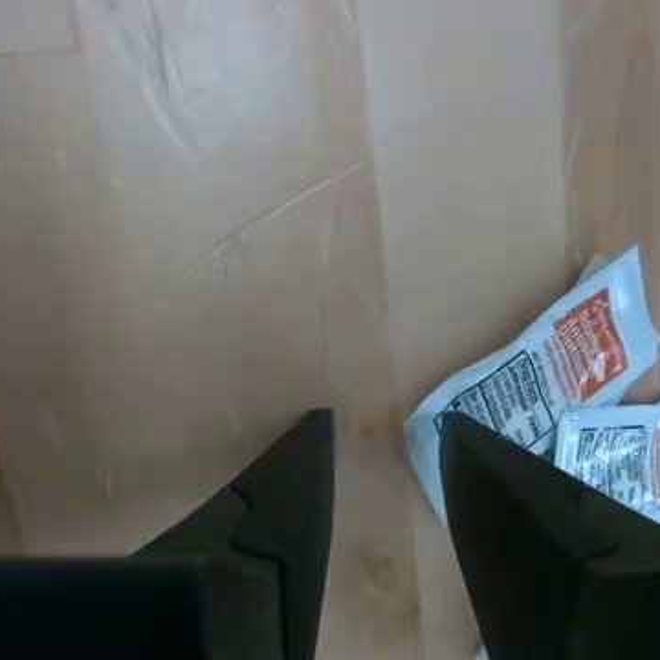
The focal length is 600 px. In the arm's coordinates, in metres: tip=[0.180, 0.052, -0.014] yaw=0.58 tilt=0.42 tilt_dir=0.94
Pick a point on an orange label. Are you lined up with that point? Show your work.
Orange label: at (583, 329)
Going straight down, the gripper lands at: (370, 415)
Error right in the picture ~ 0.049 m
Error up in the picture ~ 0.013 m
Picture right, in the arm's axes = (cos(yaw), sin(yaw)) = (cos(0.58), sin(0.58)) = (0.836, 0.548)
Picture up, in the arm's axes = (-sin(yaw), cos(yaw)) = (-0.548, 0.836)
Move = error right * picture right + error up * picture up = 0.049 * (0.836, 0.548) + 0.013 * (-0.548, 0.836) = (0.034, 0.038) m
New position = tip + move = (0.180, 0.052) + (0.034, 0.038) = (0.214, 0.090) m
Length of the move = sqrt(0.034**2 + 0.038**2) = 0.051 m
Lined up (within 0.02 m)? 0.051 >= 0.02, so no
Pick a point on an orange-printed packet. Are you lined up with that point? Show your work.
Orange-printed packet: at (633, 448)
Going straight down, the gripper lands at: (370, 415)
Error right in the picture ~ 0.068 m
Error up in the picture ~ -0.017 m
Picture right, in the arm's axes = (cos(yaw), sin(yaw)) = (cos(0.58), sin(0.58)) = (0.836, 0.548)
Picture up, in the arm's axes = (-sin(yaw), cos(yaw)) = (-0.548, 0.836)
Move = error right * picture right + error up * picture up = 0.068 * (0.836, 0.548) + (-0.017) * (-0.548, 0.836) = (0.066, 0.023) m
New position = tip + move = (0.180, 0.052) + (0.066, 0.023) = (0.246, 0.075) m
Length of the move = sqrt(0.066**2 + 0.023**2) = 0.070 m
Lined up (within 0.02 m)? 0.070 >= 0.02, so no
